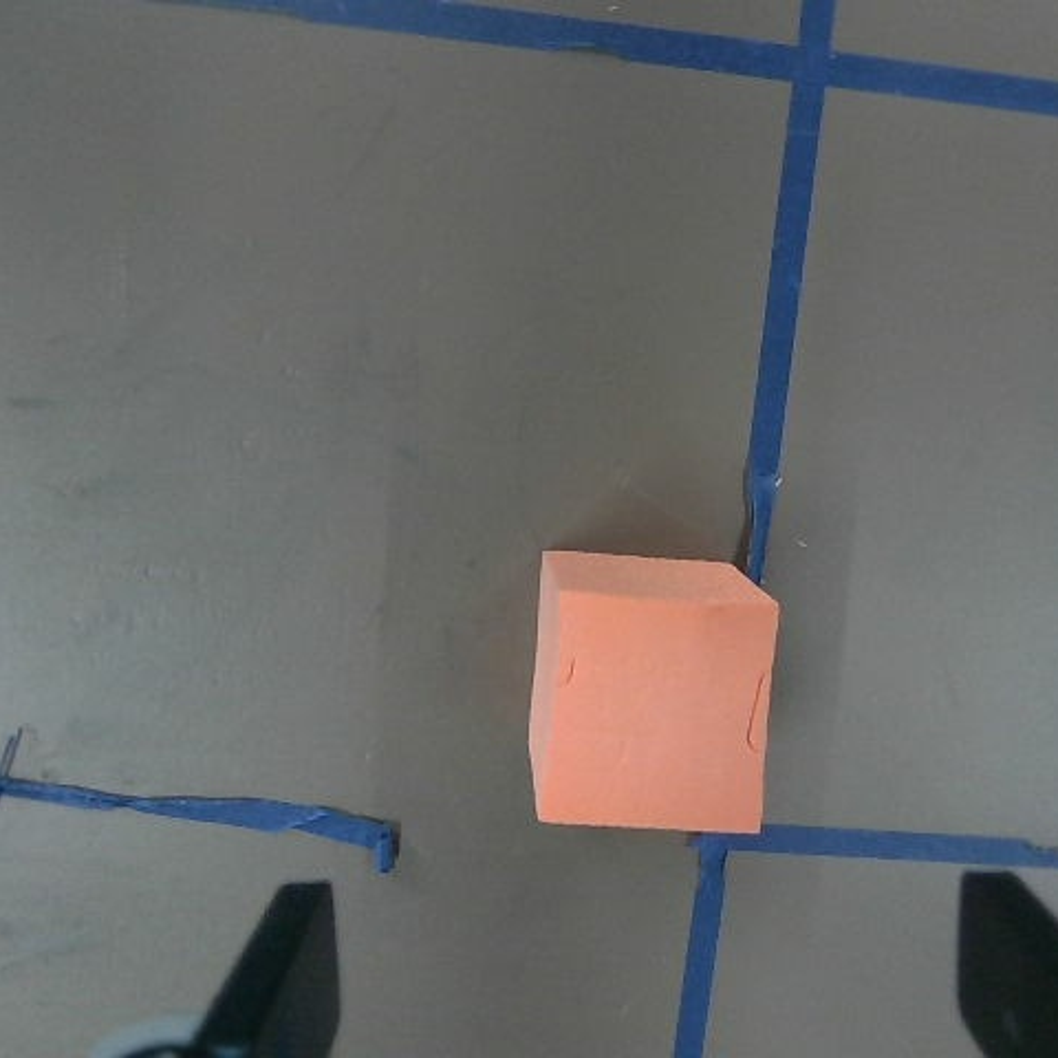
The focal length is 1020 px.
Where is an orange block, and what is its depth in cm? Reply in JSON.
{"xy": [655, 649], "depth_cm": 26.3}
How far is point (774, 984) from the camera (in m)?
0.344
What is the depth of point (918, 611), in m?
0.327
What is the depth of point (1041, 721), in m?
0.335
